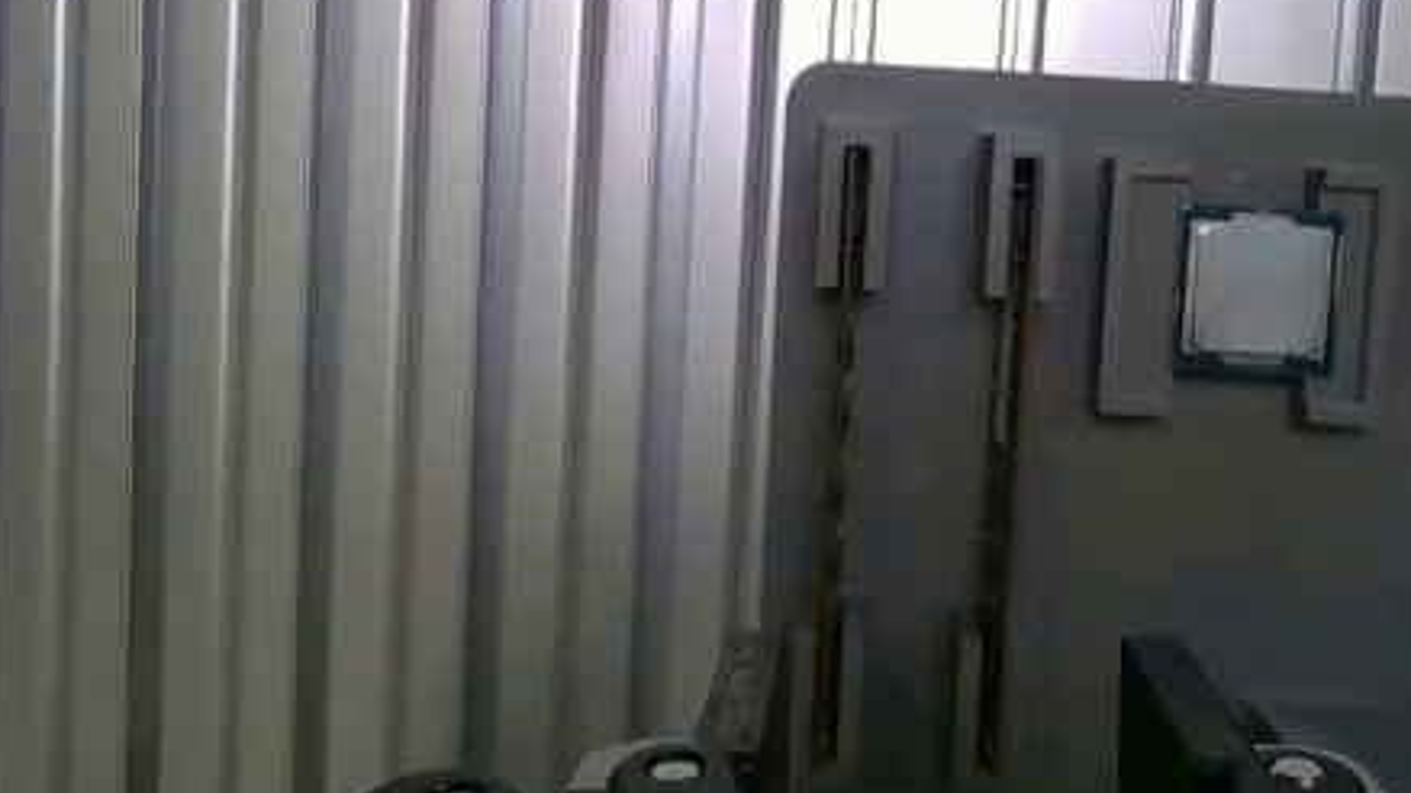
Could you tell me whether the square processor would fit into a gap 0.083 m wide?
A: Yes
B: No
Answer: A
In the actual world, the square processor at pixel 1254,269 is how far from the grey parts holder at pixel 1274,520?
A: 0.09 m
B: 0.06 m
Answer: B
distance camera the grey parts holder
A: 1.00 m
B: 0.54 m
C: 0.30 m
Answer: C
